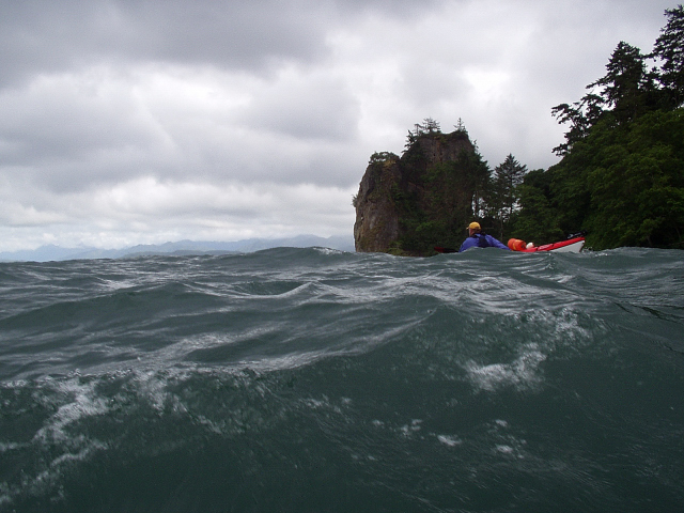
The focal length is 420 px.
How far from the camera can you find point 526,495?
6.33ft

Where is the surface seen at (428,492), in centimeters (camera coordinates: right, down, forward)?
(40, 111, 196)

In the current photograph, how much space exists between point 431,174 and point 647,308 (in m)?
51.5

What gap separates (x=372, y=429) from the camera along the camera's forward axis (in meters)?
2.44

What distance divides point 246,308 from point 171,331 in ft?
3.83

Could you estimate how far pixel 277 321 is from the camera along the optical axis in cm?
477

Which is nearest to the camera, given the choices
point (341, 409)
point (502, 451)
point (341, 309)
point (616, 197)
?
point (502, 451)

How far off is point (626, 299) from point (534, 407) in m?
3.24

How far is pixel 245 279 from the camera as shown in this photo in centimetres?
811

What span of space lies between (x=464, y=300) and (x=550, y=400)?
224 cm

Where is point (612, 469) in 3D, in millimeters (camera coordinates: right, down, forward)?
(1352, 1064, 2074)

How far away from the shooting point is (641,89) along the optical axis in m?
32.1

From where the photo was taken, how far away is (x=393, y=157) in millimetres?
59125

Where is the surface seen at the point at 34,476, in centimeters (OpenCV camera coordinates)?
(-152, 109, 206)

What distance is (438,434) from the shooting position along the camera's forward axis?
2387mm

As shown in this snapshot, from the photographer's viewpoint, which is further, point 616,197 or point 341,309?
point 616,197

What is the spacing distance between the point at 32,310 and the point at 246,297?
277 centimetres

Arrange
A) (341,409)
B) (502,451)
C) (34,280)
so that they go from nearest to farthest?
(502,451), (341,409), (34,280)

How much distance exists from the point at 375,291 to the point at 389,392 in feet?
11.5

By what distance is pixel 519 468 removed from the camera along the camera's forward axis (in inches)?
82.8

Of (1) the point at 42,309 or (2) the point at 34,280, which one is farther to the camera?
(2) the point at 34,280

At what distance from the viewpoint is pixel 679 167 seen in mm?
23297

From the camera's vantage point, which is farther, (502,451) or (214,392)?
(214,392)
